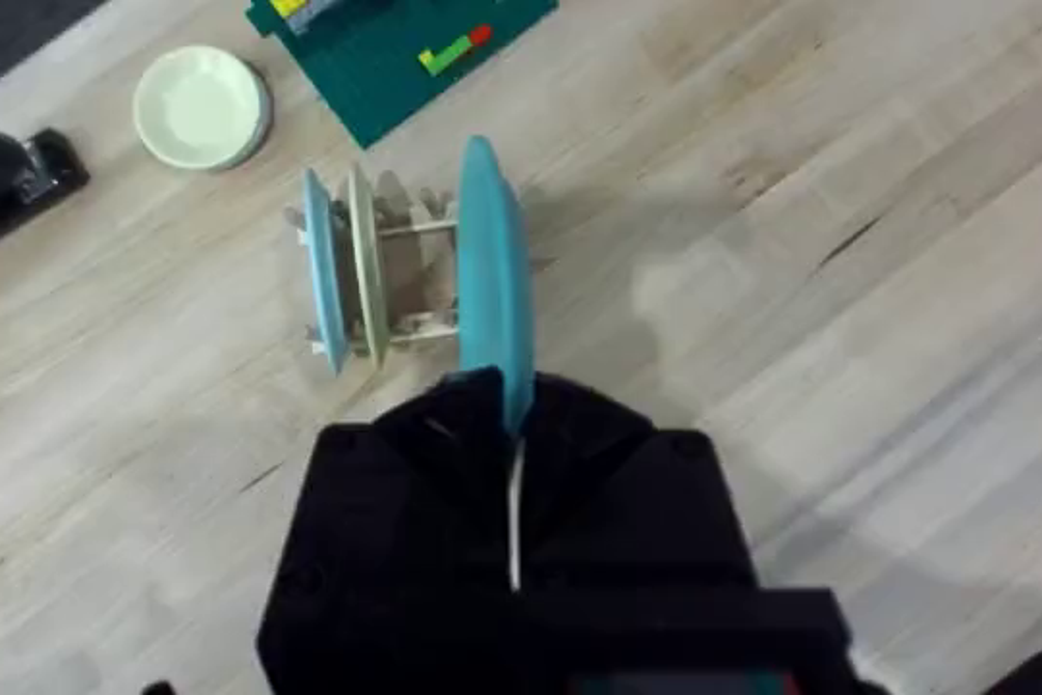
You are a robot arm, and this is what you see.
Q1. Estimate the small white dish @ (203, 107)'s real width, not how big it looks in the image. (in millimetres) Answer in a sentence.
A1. In reality, the small white dish @ (203, 107) is 86 mm wide.

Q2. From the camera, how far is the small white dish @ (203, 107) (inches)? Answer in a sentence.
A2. Seen from the camera, the small white dish @ (203, 107) lies at a depth of 17.7 in.

